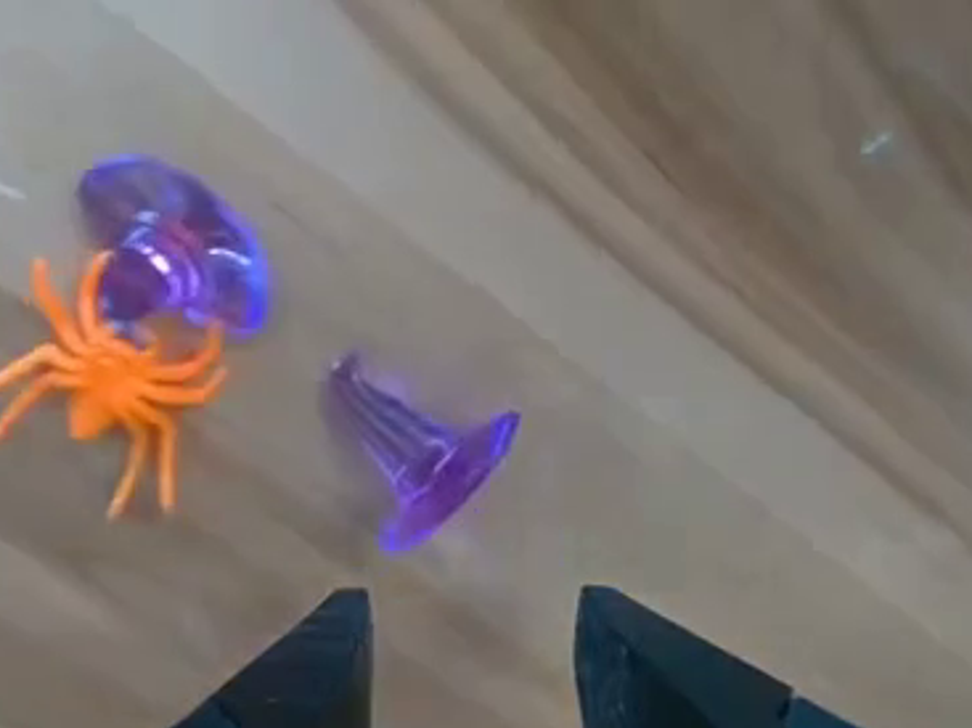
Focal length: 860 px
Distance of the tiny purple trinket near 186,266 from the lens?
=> 10.1 centimeters
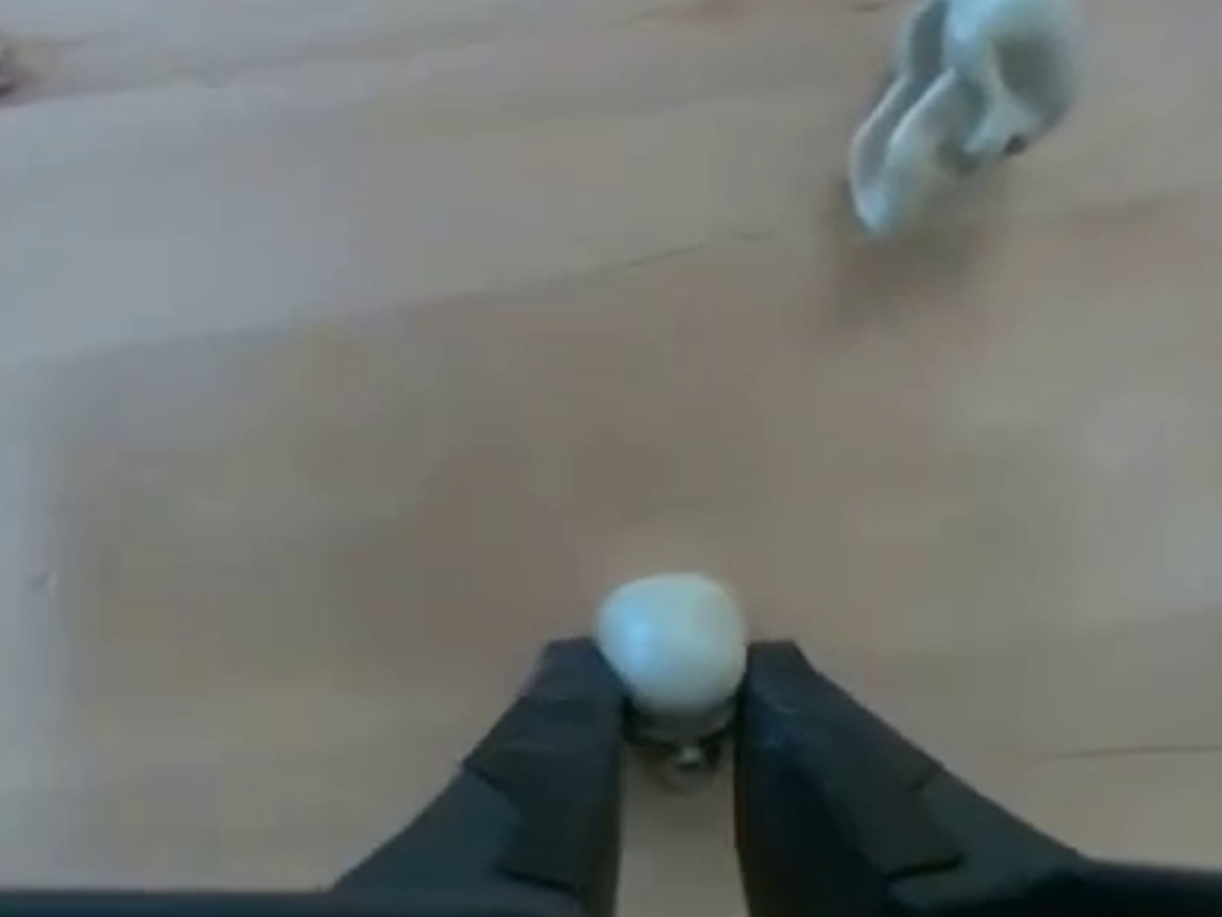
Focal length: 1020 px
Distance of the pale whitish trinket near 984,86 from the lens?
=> 8.9 centimeters
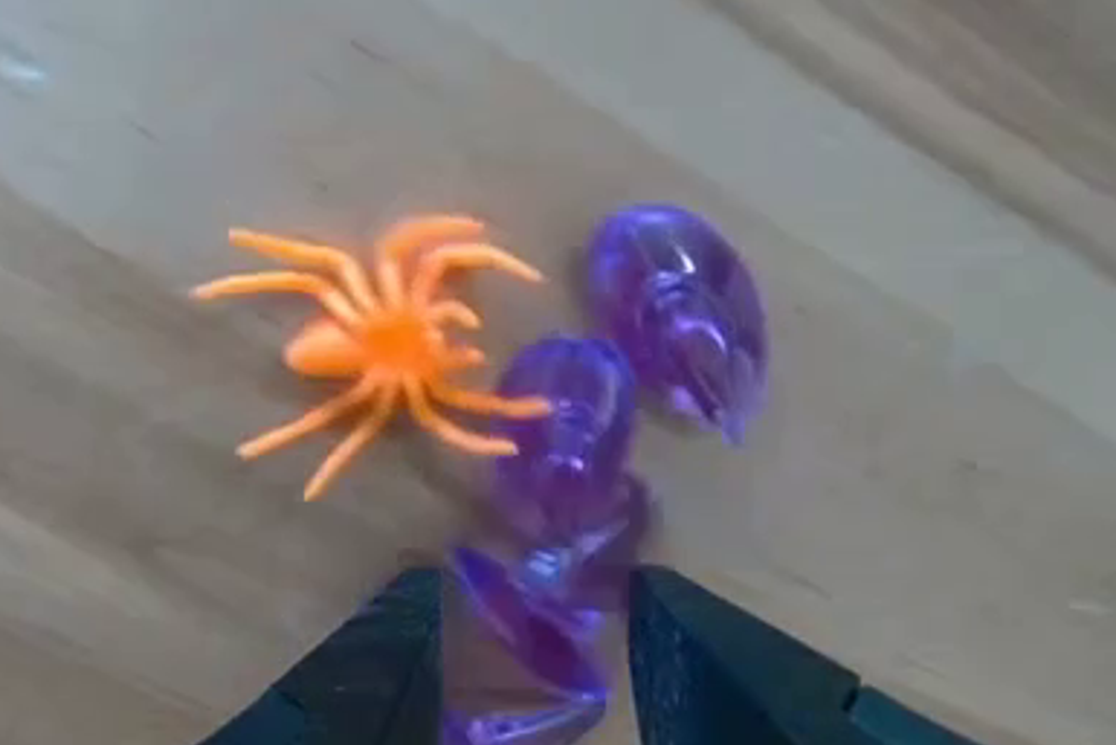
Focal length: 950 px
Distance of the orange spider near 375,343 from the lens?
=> 9.4 centimeters
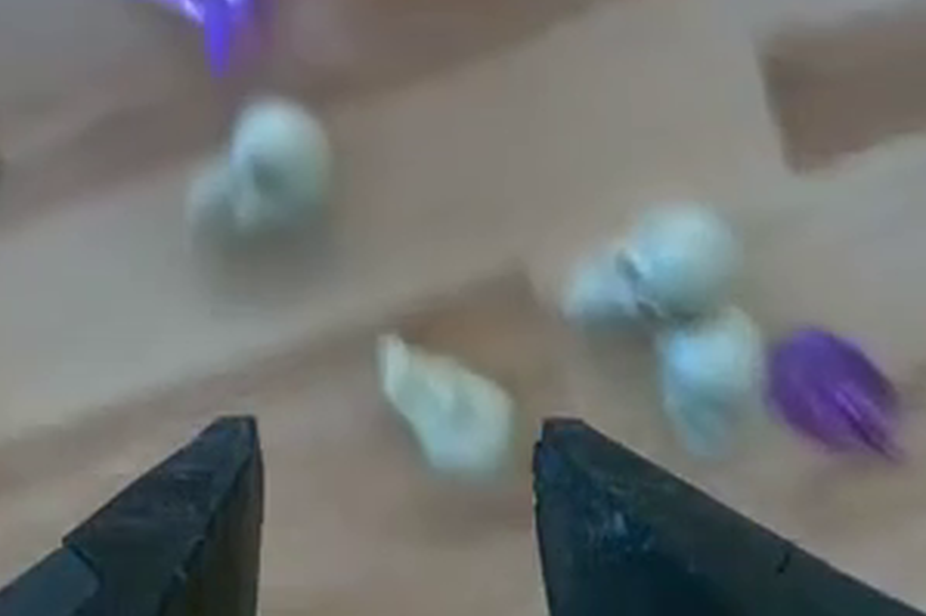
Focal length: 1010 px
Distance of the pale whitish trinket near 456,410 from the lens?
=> 15.7 centimeters
